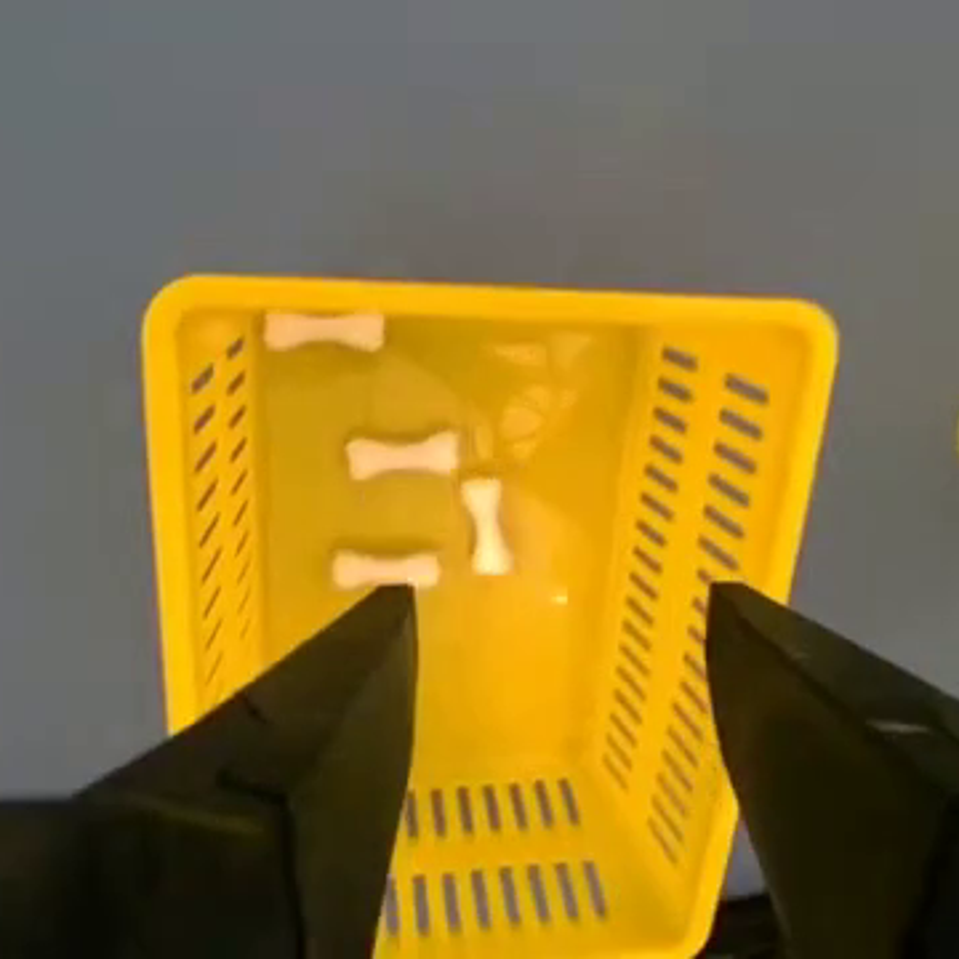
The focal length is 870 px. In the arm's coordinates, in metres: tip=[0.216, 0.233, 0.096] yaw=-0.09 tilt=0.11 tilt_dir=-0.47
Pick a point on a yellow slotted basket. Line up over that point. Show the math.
Yellow slotted basket: at (480, 480)
Going straight down, the gripper lands at: (491, 391)
Error right in the picture ≈ -0.002 m
Error up in the picture ≈ -0.022 m
Picture right, in the arm's axes = (cos(yaw), sin(yaw)) = (cos(-0.09), sin(-0.09)) = (0.996, -0.090)
Picture up, in the arm's axes = (-sin(yaw), cos(yaw)) = (0.090, 0.996)
Move = error right × picture right + error up × picture up = -0.002 × (0.996, -0.090) + (-0.022) × (0.090, 0.996) = (-0.004, -0.022) m
Target = tip + move = (0.216, 0.233) + (-0.004, -0.022) = (0.212, 0.211) m
Distance to move = √((-0.004)² + (-0.022)²) = 0.022 m
Already lined up (within 0.02 m)? 0.022 ≥ 0.02, so no
